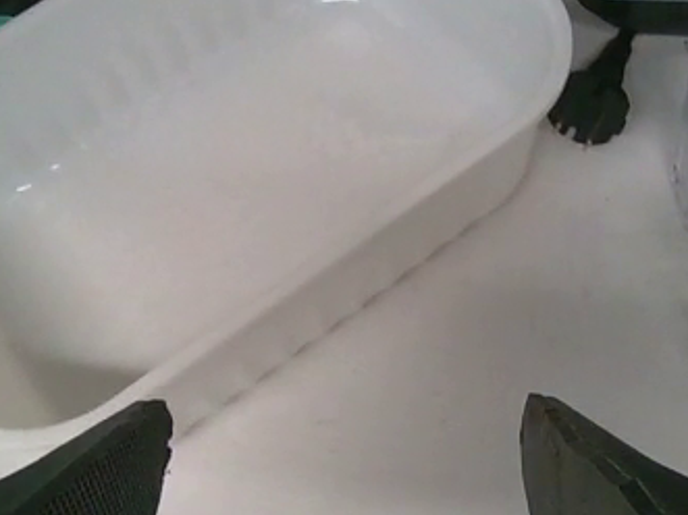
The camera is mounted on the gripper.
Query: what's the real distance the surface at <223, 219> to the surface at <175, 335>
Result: About 5.3 centimetres.
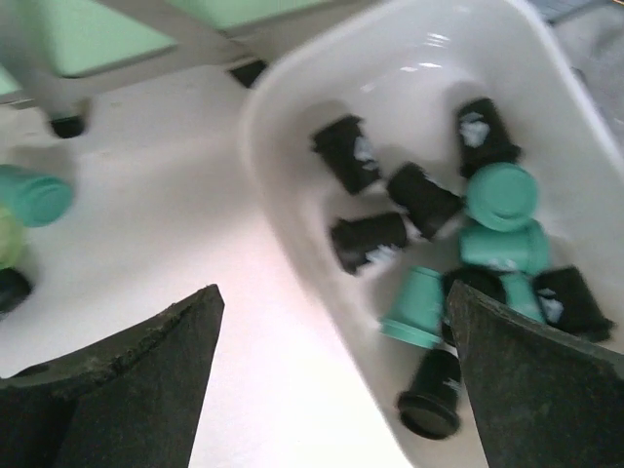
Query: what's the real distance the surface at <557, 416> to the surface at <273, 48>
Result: About 22.1 centimetres.
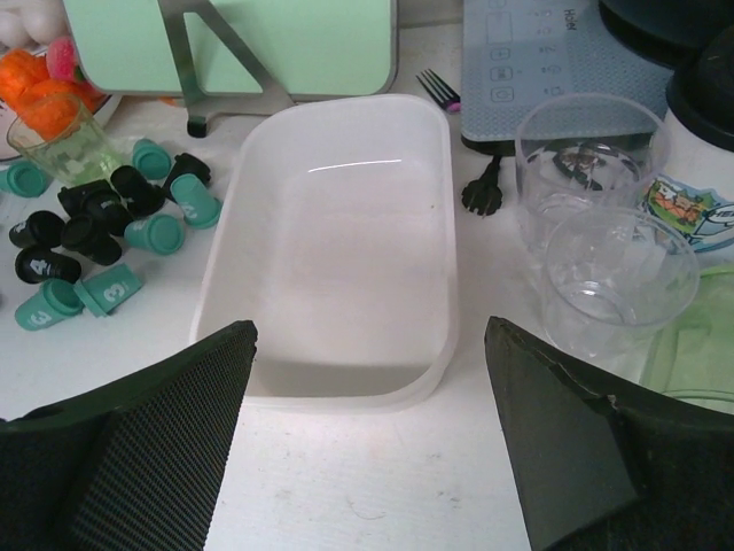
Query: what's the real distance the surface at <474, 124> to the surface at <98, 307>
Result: About 33.0 centimetres.
